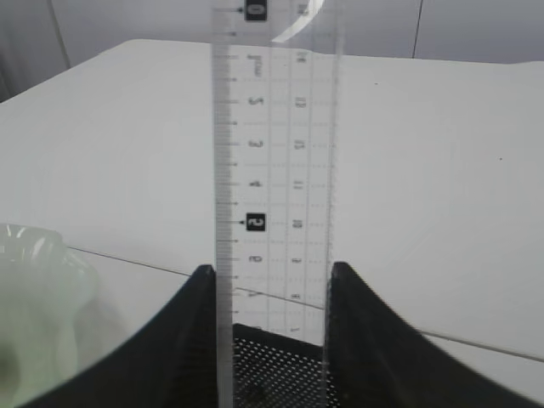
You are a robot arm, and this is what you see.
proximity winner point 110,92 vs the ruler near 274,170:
the ruler near 274,170
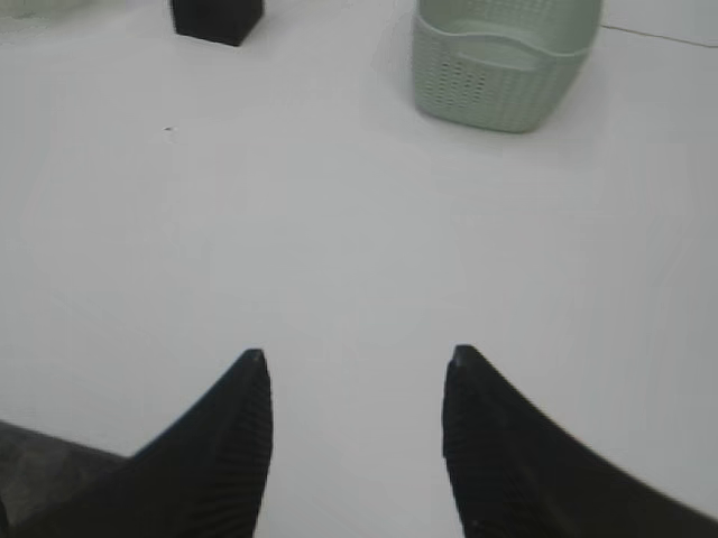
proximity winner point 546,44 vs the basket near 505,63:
the basket near 505,63
